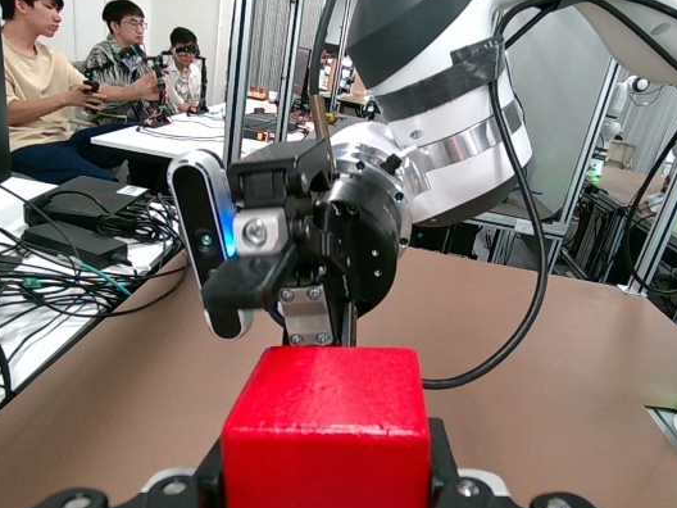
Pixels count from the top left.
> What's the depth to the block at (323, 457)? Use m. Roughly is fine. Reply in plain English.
Depth: 0.13 m.
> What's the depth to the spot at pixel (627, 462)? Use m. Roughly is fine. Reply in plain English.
Depth: 0.72 m.
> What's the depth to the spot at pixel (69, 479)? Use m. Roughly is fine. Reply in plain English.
Depth: 0.54 m.
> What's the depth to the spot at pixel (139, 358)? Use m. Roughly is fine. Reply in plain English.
Depth: 0.76 m.
